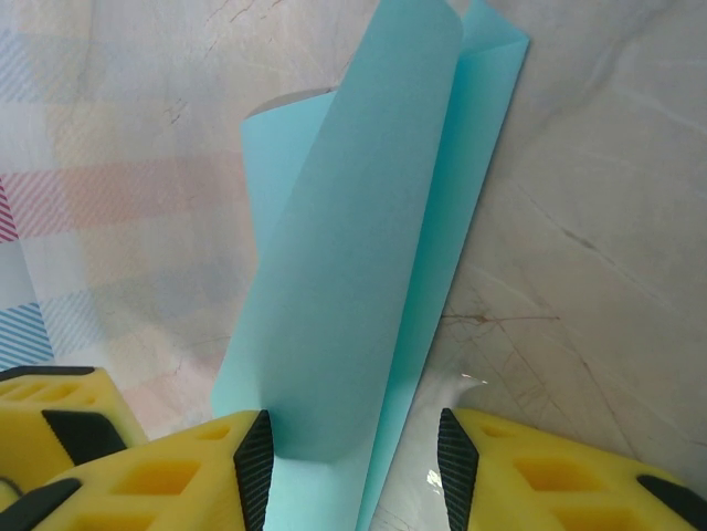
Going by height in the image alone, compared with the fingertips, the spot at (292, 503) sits lower.
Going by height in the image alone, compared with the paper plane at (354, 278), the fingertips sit lower.
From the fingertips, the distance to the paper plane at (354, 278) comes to 3.4 cm.
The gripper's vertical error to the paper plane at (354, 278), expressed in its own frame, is 3.4 cm up.
